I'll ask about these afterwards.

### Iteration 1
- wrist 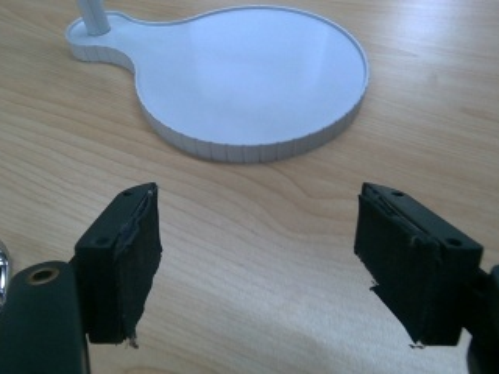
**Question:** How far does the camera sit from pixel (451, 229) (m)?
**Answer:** 0.075


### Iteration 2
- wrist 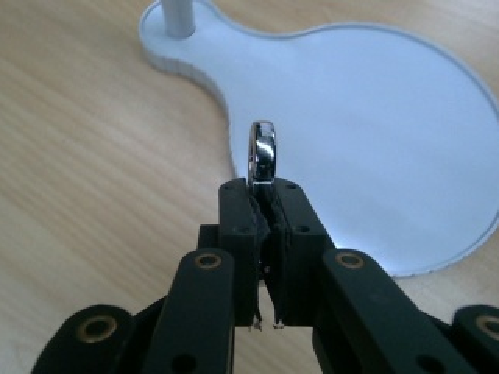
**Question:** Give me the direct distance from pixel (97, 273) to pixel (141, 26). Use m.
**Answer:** 0.166

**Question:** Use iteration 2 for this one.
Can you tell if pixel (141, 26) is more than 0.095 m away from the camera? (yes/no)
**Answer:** Yes


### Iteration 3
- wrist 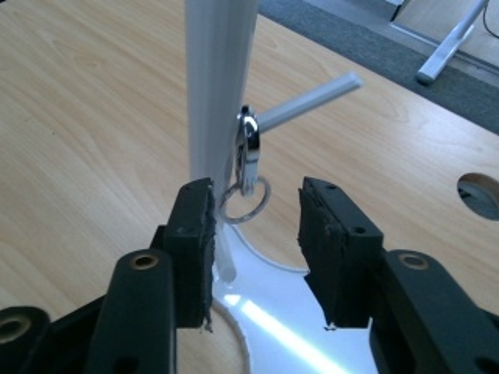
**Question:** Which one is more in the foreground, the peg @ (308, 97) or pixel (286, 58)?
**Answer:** peg @ (308, 97)

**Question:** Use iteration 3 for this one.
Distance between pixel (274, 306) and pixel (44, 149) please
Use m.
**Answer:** 0.232

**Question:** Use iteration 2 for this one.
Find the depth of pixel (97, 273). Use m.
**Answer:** 0.187

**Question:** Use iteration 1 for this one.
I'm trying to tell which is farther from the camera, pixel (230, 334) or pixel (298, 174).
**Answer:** pixel (298, 174)

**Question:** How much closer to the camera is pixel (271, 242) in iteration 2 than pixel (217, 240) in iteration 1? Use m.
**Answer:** 0.092

